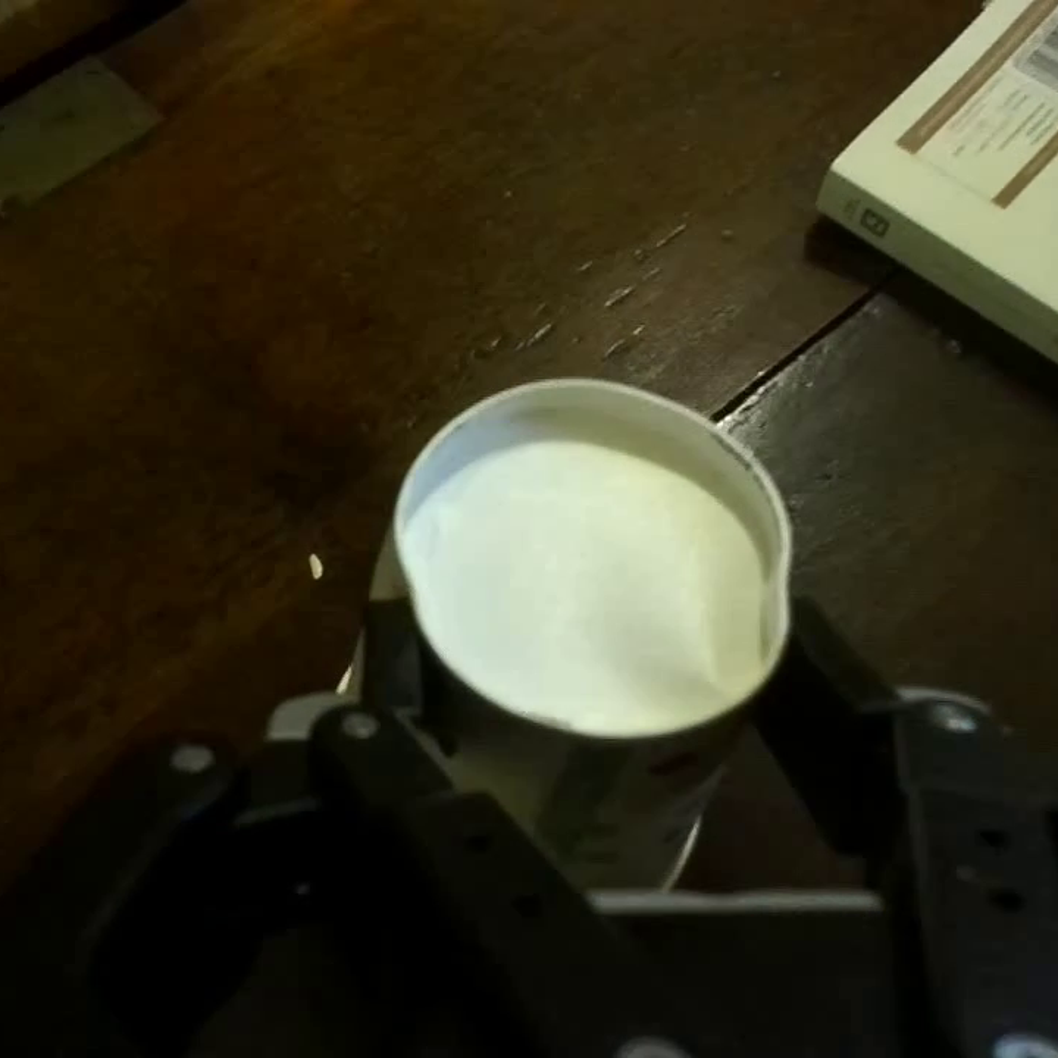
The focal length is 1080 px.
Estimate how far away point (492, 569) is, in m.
0.154
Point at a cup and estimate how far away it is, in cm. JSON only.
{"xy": [578, 607], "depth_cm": 15.0}
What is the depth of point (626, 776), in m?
0.146
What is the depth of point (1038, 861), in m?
0.093
